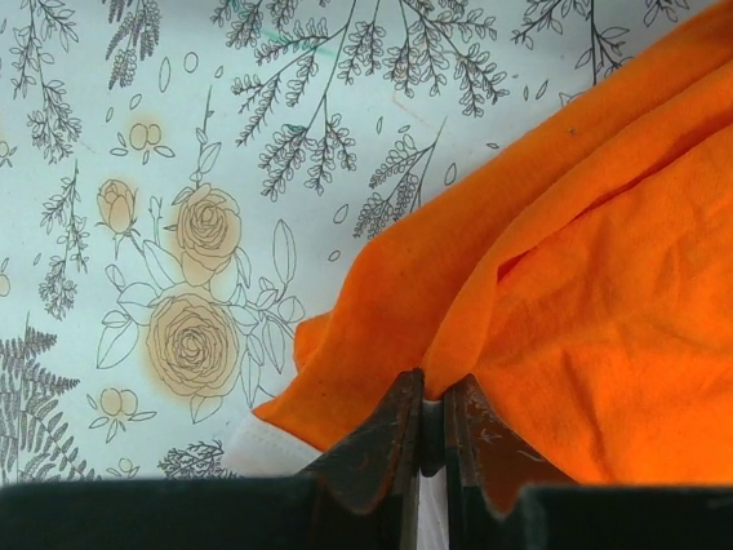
What is the Euclidean distance from the gripper fingertips to the orange cloth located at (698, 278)? [metres]
0.069 m
